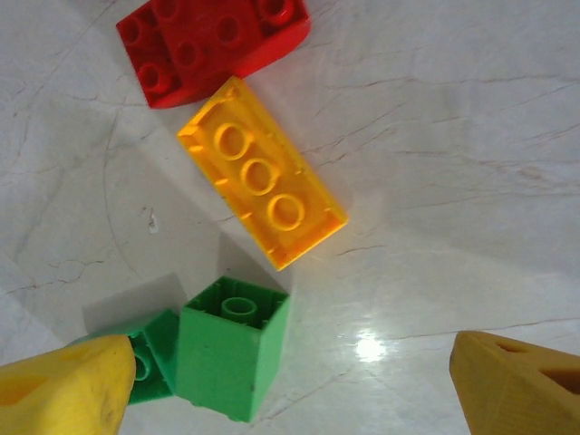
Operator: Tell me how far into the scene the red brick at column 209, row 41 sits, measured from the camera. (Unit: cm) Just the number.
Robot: 11.3
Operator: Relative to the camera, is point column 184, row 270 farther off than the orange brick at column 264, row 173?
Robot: yep
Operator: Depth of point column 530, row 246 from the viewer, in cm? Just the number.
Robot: 11.7
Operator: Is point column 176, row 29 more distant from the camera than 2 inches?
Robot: yep
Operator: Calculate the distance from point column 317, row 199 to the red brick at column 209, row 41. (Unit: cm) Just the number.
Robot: 6.2
